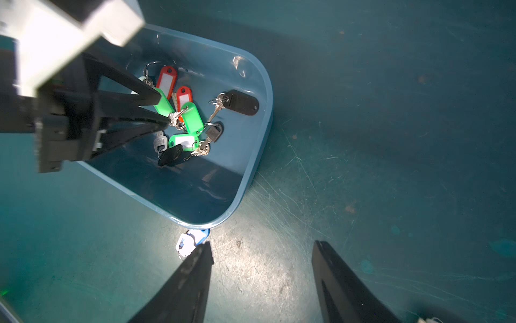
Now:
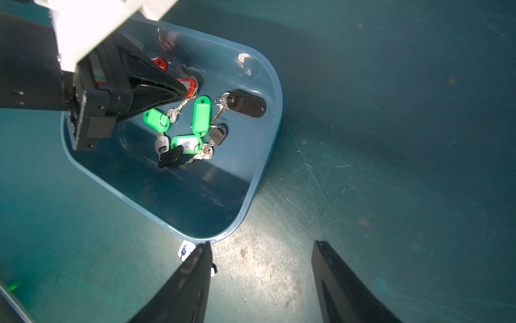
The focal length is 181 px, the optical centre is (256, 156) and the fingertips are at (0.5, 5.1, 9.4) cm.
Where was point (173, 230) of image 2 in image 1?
[172, 218]
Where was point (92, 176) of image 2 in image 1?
[95, 171]
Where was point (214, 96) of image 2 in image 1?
[211, 97]
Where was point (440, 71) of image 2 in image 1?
[411, 72]
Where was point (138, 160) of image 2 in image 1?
[137, 158]
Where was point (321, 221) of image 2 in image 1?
[311, 209]
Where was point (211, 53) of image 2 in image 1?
[208, 57]
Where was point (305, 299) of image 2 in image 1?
[298, 284]
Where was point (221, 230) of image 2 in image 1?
[216, 216]
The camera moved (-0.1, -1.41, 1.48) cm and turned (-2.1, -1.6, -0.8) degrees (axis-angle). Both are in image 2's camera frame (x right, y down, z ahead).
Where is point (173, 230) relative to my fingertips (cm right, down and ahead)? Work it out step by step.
Match in image 1: (172, 218)
Lens distortion: small
Corrected for the turn = (172, 218) rotated by (2.1, 1.6, 0.8) degrees = (178, 209)
Shift in y = 209 - 230 = -21 px
Pixels from centre = 209 - 156 = 53 px
Depth = (focal length × move down - pixels from centre × move ahead) / shift = (181 × (-1.41) - 53 × 1.48) / (-21) = (-255.21 - 78.44) / (-21) = -333.65 / (-21) = 15.9 cm
Right of the camera ≈ -7.3 cm
Down from the camera ≈ 6.1 cm
From the fingertips = (right, down, depth) - fingertips = (-7.3, 6.1, 15.9) - (0.5, 5.1, 9.4) = (-7.8, 1.0, 6.5) cm
Between the fingers? no
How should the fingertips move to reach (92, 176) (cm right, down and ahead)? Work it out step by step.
Match in image 1: (95, 171)
Lens distortion: small
Corrected for the turn = (95, 171) rotated by (2.1, 1.6, 0.8) degrees = (104, 162)
Shift in y = 162 - 176 = -14 px
Pixels from centre = 162 - 156 = 6 px
Depth = (focal length × move down - pixels from centre × move ahead) / shift = (181 × (-1.41) - 6 × 1.48) / (-14) = (-255.21 - 8.88) / (-14) = -264.09 / (-14) = 18.9 cm
Right of the camera = (x - centre x) × depth / focal length = (92 - 256) × 18.9 / 181 = -17.1 cm
Down from the camera = (y - centre y) × depth / focal length = (176 - 156) × 18.9 / 181 = 2.1 cm
From the fingertips = (right, down, depth) - fingertips = (-17.1, 2.1, 18.9) - (0.5, 5.1, 9.4) = (-17.6, -3.0, 9.5) cm
Between the fingers? no
